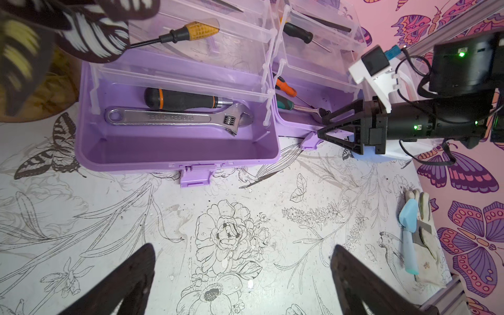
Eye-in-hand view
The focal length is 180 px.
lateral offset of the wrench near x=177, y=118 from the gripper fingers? 5 inches to the left
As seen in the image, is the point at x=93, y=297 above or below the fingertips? below
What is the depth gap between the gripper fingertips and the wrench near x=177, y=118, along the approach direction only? 9 inches
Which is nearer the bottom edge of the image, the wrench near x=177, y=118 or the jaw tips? the jaw tips
